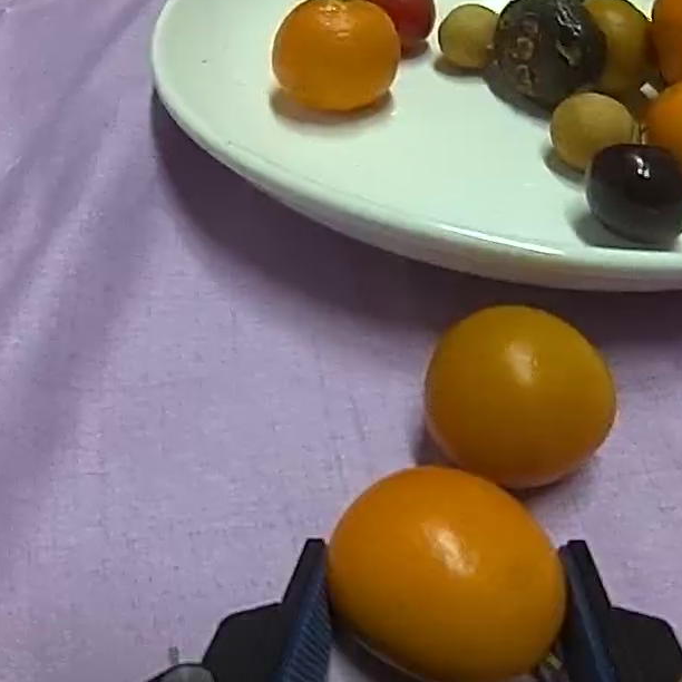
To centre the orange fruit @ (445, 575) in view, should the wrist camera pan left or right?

right

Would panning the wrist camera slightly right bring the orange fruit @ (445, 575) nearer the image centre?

yes

